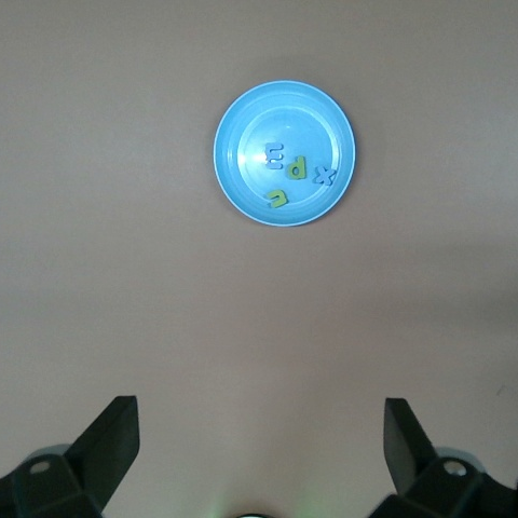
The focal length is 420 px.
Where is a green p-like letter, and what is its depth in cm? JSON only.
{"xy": [297, 169], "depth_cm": 60.3}
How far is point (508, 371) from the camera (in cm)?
64.0
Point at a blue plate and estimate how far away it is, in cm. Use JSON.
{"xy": [285, 146], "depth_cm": 59.9}
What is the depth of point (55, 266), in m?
0.660
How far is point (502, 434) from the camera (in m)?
0.658
